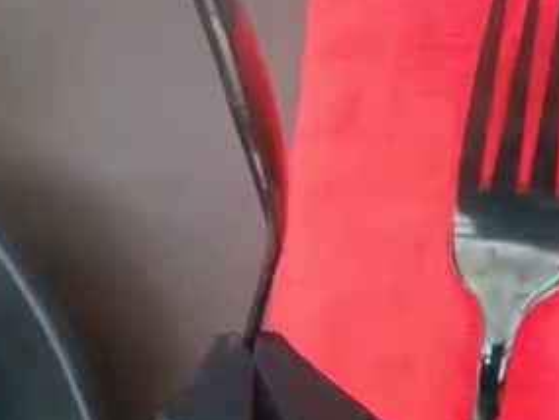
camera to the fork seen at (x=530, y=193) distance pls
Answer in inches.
5.5 inches or so.
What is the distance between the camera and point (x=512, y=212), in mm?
About 141 millimetres from the camera.
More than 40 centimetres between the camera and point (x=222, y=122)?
no
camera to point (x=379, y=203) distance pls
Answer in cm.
Its depth is about 15.0 centimetres.
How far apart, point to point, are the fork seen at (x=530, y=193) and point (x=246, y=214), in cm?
Somewhere around 6.5 centimetres.
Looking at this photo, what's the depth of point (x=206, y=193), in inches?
Roughly 6.6 inches from the viewpoint.
